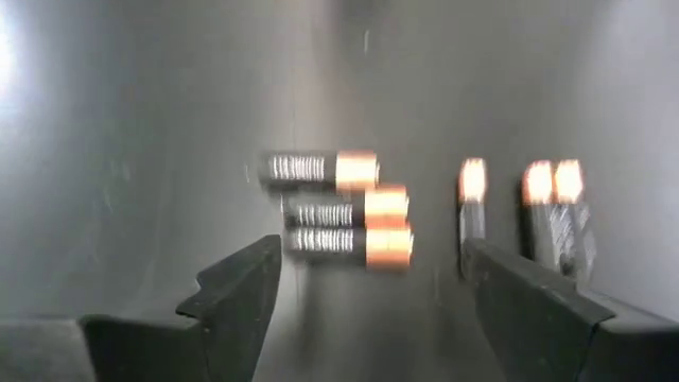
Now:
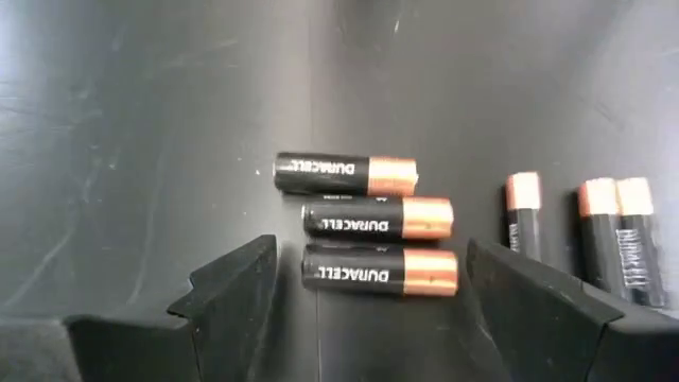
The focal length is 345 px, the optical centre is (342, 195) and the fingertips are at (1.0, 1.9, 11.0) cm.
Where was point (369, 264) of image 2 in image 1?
[338, 248]
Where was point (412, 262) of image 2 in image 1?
[373, 246]
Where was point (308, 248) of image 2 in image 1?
[288, 236]
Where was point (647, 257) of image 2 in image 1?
[575, 234]
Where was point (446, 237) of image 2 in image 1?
[403, 221]
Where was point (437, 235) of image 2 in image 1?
[395, 220]
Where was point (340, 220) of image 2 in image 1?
[312, 212]
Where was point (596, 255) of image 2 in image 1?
[535, 235]
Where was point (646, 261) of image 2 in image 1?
[574, 238]
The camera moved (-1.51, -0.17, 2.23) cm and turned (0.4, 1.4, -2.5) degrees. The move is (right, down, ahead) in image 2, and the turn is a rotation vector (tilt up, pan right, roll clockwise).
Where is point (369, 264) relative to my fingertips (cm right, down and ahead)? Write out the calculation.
Same point in image 1: (338, 248)
Lens distortion: small
Corrected for the turn = (338, 248) rotated by (-0.4, -1.4, 2.5) degrees = (327, 250)
Parallax in x = 327 - 369 = -42 px
Pixels from centre = 327 - 342 = -15 px
Depth = (focal length * move right - pixels from centre * move ahead) / parallax = (345 * (-1.51) - (-15) * 2.23) / (-42) = (-520.95 - (-33.45)) / (-42) = -487.5 / (-42) = 11.6 cm
Right of the camera = (x - centre x) * depth / focal length = (369 - 342) * 11.6 / 345 = 0.9 cm
Down from the camera = (y - centre y) * depth / focal length = (264 - 195) * 11.6 / 345 = 2.3 cm
Offset = (right, down, depth) - fingertips = (0.9, 2.3, 11.6) - (1.0, 1.9, 11.0) = (-0.1, 0.4, 0.6) cm
Between the fingers? yes
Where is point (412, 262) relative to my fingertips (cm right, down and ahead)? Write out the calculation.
Same point in image 1: (373, 246)
Lens distortion: small
Corrected for the turn = (373, 246) rotated by (-0.4, -1.4, 2.5) degrees = (362, 249)
Parallax in x = 362 - 412 = -50 px
Pixels from centre = 362 - 342 = 20 px
Depth = (focal length * move right - pixels from centre * move ahead) / parallax = (345 * (-1.51) - 20 * 2.23) / (-50) = (-520.95 - 44.6) / (-50) = -565.55 / (-50) = 11.3 cm
Right of the camera = (x - centre x) * depth / focal length = (412 - 342) * 11.3 / 345 = 2.3 cm
Down from the camera = (y - centre y) * depth / focal length = (262 - 195) * 11.3 / 345 = 2.2 cm
Offset = (right, down, depth) - fingertips = (2.3, 2.2, 11.3) - (1.0, 1.9, 11.0) = (1.3, 0.3, 0.3) cm
Between the fingers? yes
